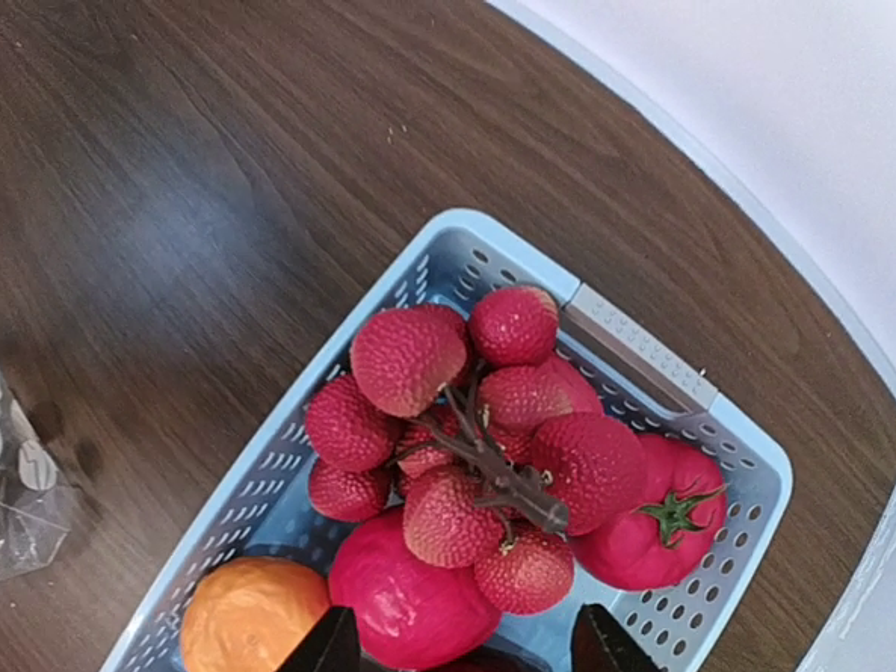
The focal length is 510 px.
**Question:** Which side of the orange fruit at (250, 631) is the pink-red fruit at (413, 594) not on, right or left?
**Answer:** left

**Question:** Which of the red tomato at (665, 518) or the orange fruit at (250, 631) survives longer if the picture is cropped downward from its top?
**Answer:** the orange fruit

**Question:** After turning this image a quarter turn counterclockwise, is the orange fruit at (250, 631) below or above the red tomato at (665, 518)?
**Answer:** below

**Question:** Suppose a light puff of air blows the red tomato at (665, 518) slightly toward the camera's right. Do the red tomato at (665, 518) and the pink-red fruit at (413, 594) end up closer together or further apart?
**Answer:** further apart

